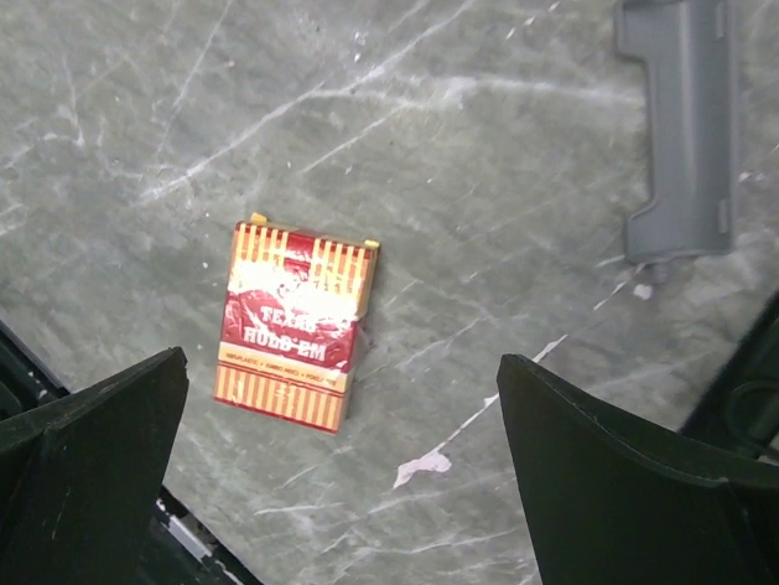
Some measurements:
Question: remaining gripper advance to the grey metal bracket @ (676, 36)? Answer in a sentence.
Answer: The forward distance from the fingertips along the approach axis to the grey metal bracket @ (676, 36) is 13.2 cm.

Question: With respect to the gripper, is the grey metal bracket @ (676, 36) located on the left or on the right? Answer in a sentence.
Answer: The grey metal bracket @ (676, 36) is positioned to the gripper's right.

